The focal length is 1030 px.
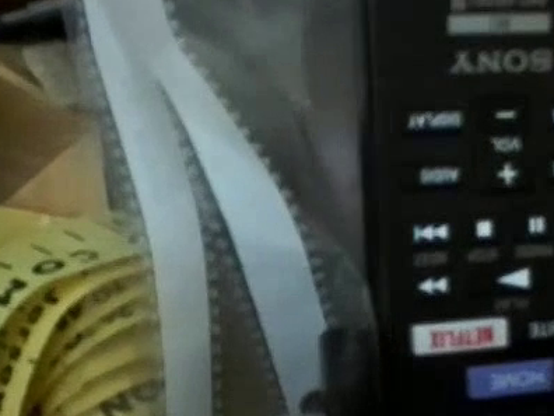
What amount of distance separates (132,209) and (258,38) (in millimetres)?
33

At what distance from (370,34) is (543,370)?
0.056 m

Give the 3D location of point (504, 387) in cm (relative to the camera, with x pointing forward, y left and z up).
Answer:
(14.9, -3.3, -2.6)

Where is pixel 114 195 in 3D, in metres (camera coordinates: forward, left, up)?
(0.156, 0.025, 0.002)

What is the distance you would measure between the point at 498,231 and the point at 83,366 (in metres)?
0.064

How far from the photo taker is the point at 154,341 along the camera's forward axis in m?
0.150

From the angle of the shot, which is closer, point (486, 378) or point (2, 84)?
point (486, 378)

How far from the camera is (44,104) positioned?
17.0 cm

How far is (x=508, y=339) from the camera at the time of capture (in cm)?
15.0

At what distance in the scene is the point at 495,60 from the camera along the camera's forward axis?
153 mm

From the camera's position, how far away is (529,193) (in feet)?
0.502

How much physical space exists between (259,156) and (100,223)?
1.09 inches

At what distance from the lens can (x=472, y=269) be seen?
0.150 meters

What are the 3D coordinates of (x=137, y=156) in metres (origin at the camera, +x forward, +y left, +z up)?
(0.152, 0.021, 0.008)

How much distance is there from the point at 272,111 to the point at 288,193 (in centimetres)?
1.3

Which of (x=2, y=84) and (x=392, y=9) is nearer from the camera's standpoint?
(x=392, y=9)

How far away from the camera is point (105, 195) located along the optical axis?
0.542 ft

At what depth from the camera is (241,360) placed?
15.2 centimetres

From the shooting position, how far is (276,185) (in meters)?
0.154
